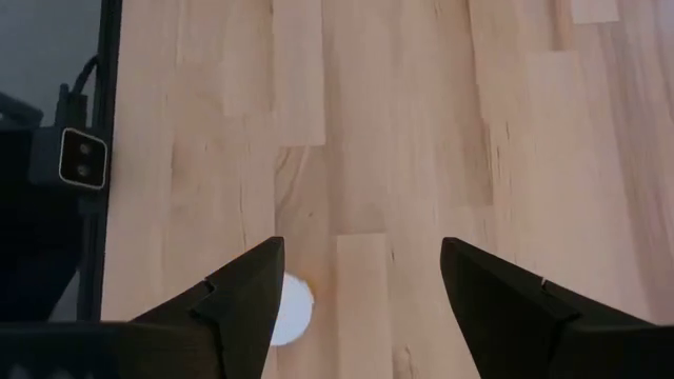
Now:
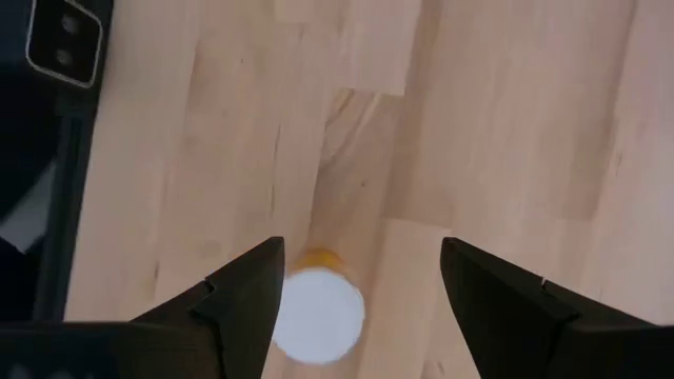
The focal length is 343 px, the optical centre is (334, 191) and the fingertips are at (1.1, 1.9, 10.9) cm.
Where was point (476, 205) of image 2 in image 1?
[400, 211]
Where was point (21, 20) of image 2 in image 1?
[55, 152]
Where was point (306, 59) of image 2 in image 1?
[251, 135]
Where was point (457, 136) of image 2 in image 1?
[372, 164]
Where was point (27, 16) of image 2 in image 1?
[59, 148]
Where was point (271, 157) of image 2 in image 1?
[238, 209]
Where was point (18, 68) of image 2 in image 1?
[53, 185]
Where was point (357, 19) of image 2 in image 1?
[282, 100]
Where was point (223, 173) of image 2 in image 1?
[204, 228]
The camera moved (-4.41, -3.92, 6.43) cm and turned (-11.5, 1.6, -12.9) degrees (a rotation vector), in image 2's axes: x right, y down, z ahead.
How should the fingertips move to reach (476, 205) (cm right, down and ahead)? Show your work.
Same point in image 1: (400, 211)
Lens distortion: small
With the camera's turn undone = (400, 211) rotated by (11.5, -1.6, 12.9) degrees = (392, 156)
Parallax in x = 392 − 476 = -84 px
Pixels from centre = 392 − 334 = 58 px
Depth = (focal length × move right − pixels from centre × move ahead) ÷ parallax = (343 × (-4.41) − 58 × 6.43) ÷ (-84) = (-1512.63 − 372.94) ÷ (-84) = -1885.57 ÷ (-84) = 22.4 cm
Right of the camera = (x − centre x) × depth ÷ focal length = (476 − 334) × 22.4 ÷ 343 = 9.3 cm
Down from the camera = (y − centre y) × depth ÷ focal length = (205 − 191) × 22.4 ÷ 343 = 0.9 cm
Offset = (right, down, depth) − fingertips = (9.3, 0.9, 22.4) − (1.1, 1.9, 10.9) = (8.2, -1.0, 11.5) cm
Would closing now pinch that exact spot? no
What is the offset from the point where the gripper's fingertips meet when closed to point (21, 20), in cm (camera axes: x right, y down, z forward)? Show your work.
Same point in image 1: (55, 152)
Lens distortion: small, but the parallax is too slight for a reliable depth
Depth by eye ≈ 16.1 cm
Right of the camera = (x − centre x) × depth ÷ focal length = (21 − 334) × 16.1 ÷ 343 = -14.7 cm
Down from the camera = (y − centre y) × depth ÷ focal length = (20 − 191) × 16.1 ÷ 343 = -8.0 cm
Offset = (right, down, depth) − fingertips = (-14.7, -8.0, 16.1) − (1.1, 1.9, 10.9) = (-15.8, -9.9, 5.2) cm
Would closing now pinch that exact spot? no
